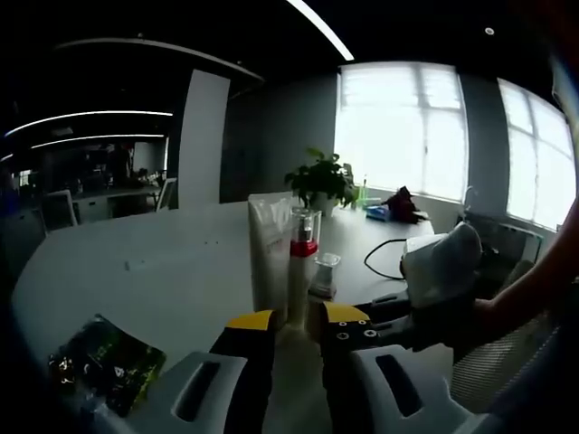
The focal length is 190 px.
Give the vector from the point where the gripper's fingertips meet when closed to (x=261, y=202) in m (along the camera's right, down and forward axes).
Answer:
(-0.024, -0.063, 0.032)

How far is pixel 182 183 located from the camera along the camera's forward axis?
233.6 centimetres

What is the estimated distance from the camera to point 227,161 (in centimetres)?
350.2

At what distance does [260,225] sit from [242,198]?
3.394m

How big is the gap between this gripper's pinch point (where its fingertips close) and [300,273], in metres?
0.087

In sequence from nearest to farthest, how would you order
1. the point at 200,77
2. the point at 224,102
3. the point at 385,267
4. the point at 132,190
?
the point at 385,267, the point at 132,190, the point at 200,77, the point at 224,102

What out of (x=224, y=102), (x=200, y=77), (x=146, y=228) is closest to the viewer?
(x=146, y=228)

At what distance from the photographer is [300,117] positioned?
2.607 meters

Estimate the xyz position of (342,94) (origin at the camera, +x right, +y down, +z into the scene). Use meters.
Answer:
(0.676, -1.714, 2.232)

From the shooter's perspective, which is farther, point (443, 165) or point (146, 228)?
point (443, 165)

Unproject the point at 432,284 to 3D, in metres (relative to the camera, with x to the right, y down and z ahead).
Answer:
(0.105, 0.051, 0.111)

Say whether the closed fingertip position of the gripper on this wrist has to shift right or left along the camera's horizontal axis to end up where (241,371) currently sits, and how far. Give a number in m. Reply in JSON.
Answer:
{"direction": "left", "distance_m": 0.016}

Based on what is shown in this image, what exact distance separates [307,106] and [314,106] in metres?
0.124

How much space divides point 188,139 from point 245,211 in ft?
6.730

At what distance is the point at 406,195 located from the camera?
1.050m

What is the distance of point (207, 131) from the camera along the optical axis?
246.0 cm

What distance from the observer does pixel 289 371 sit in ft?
0.539

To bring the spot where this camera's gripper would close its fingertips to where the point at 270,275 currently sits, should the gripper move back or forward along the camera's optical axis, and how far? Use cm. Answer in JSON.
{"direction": "forward", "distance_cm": 4.7}

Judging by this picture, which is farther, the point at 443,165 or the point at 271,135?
the point at 271,135

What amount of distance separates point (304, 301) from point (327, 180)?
2.510ft

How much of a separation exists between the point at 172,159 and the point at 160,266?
105.42 inches

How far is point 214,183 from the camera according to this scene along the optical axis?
2.777 m

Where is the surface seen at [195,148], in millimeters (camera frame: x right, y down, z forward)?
(-1416, -983, 2384)

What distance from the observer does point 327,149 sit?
245.9cm

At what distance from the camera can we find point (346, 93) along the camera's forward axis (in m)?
2.200

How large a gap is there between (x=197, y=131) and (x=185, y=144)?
27.5cm

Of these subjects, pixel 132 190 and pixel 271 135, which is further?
pixel 271 135
